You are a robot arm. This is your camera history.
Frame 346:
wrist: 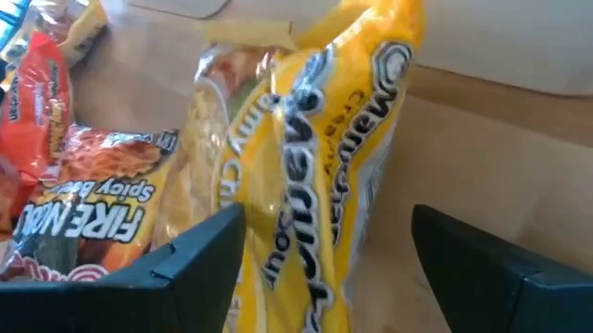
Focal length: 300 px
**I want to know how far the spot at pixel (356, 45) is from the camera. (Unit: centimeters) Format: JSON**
{"answer_cm": 8.3}

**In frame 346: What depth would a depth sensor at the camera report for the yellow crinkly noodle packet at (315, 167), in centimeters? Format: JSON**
{"answer_cm": 8.2}

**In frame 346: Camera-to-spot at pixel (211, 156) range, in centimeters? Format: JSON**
{"answer_cm": 11.9}

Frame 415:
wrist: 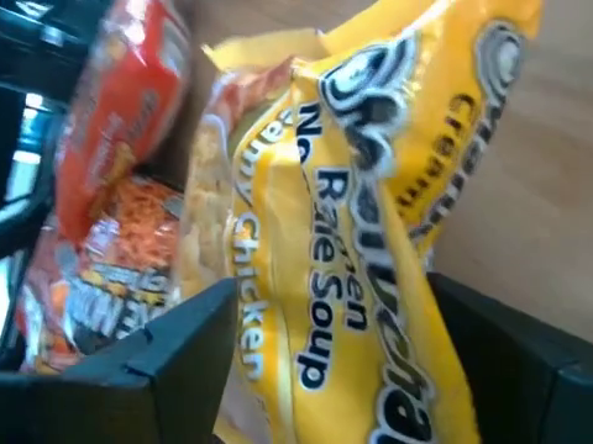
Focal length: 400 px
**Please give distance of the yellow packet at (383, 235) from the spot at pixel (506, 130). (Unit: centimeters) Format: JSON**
{"answer_cm": 5.0}

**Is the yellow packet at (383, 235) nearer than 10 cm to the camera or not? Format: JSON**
{"answer": true}

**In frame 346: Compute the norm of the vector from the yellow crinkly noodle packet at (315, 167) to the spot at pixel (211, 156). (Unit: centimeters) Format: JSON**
{"answer_cm": 5.4}

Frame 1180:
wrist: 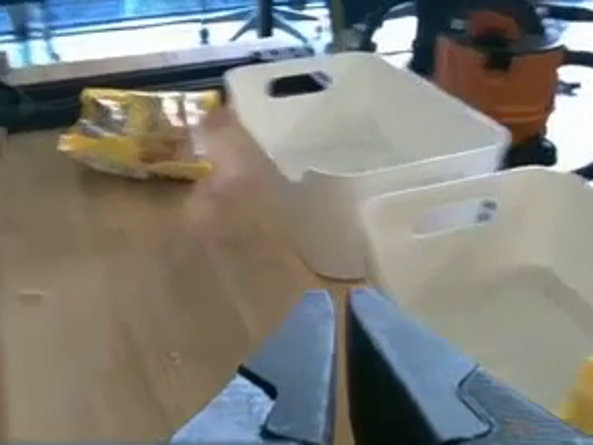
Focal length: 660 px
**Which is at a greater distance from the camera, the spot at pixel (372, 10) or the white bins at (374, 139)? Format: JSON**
{"answer": "spot at pixel (372, 10)"}

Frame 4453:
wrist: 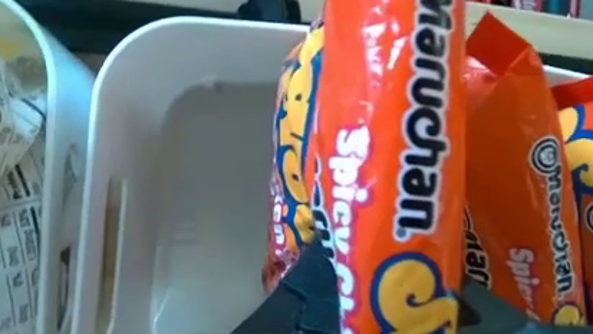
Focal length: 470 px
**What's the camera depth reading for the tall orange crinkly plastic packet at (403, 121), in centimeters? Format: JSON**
{"answer_cm": 6.0}

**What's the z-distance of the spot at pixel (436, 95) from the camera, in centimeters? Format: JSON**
{"answer_cm": 6.0}

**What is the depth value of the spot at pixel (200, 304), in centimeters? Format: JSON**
{"answer_cm": 25.4}

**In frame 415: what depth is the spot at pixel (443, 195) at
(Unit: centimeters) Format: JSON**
{"answer_cm": 8.1}

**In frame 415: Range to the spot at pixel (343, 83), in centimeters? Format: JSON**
{"answer_cm": 8.1}

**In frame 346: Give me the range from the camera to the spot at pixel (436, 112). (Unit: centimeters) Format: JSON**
{"answer_cm": 12.2}

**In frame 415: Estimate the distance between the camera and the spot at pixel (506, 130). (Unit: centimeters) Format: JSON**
{"answer_cm": 9.9}

